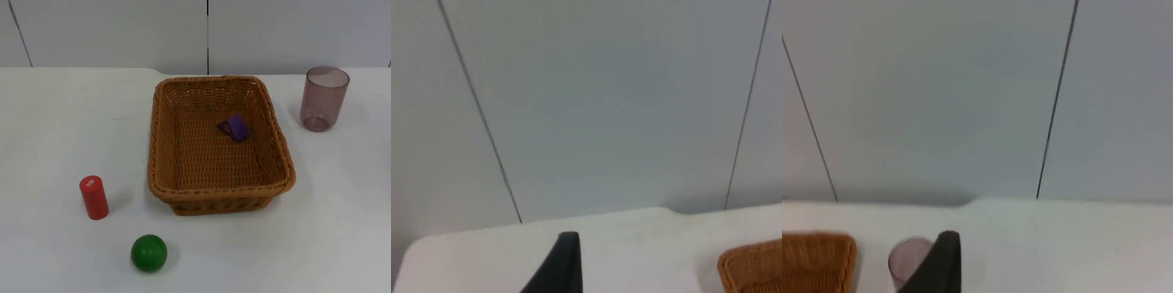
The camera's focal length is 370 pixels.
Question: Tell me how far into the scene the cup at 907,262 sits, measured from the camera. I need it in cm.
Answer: Roughly 56.7 centimetres

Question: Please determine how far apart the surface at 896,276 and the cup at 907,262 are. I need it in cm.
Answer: Roughly 6.3 centimetres

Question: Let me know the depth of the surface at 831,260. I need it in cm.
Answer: Roughly 60.8 centimetres

